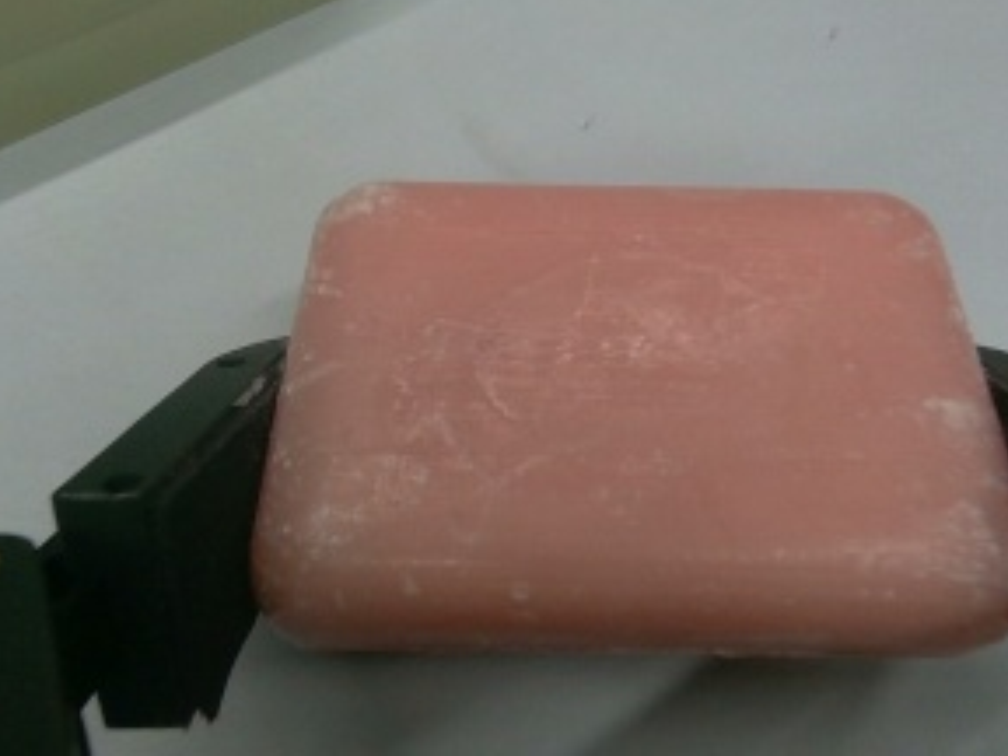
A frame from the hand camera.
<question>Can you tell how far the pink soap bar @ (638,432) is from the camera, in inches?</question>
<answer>2.7 inches</answer>
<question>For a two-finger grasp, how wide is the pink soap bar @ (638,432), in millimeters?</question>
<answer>46 millimeters</answer>
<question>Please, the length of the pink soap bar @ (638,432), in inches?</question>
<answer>2.6 inches</answer>
